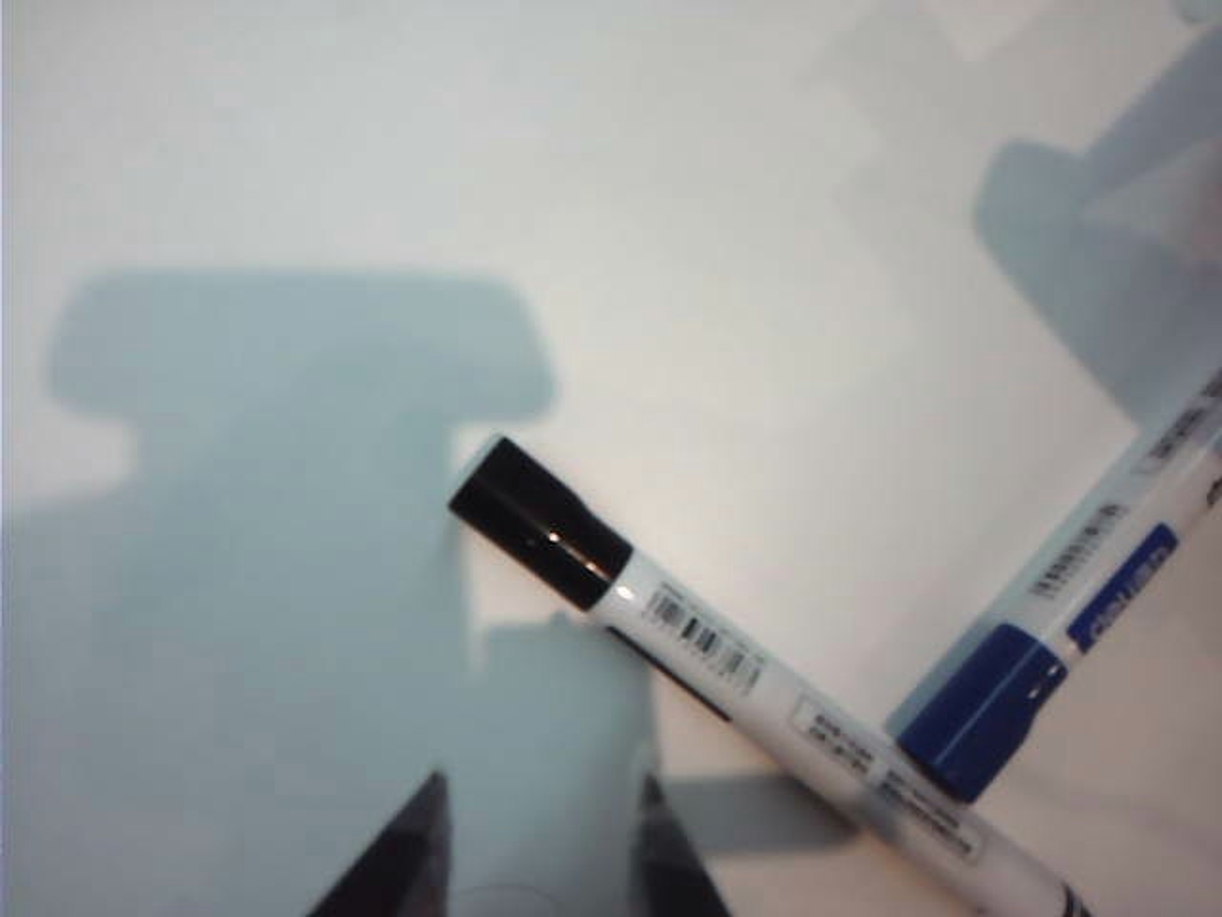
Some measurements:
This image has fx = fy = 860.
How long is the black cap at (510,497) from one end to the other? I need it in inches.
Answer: 1.2
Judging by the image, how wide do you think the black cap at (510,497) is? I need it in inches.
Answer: 0.6
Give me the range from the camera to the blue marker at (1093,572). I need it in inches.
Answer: 6.5
